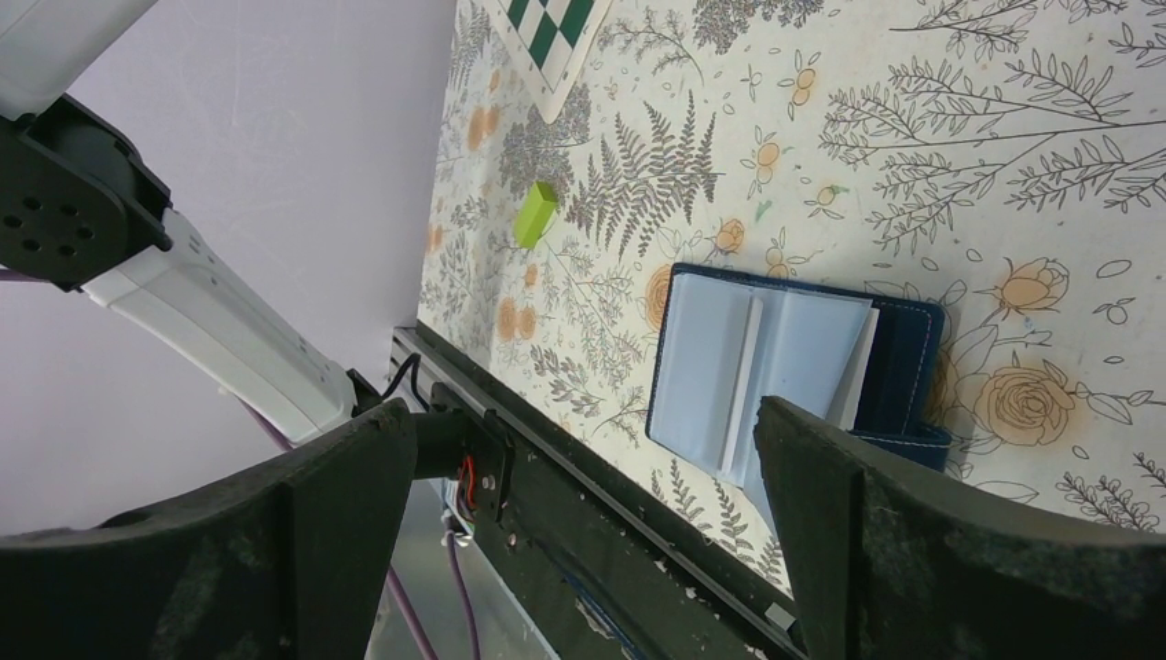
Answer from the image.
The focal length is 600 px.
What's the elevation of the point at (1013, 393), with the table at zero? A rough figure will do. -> Its height is 0 in.
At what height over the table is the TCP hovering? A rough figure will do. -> I'd estimate 6 in.
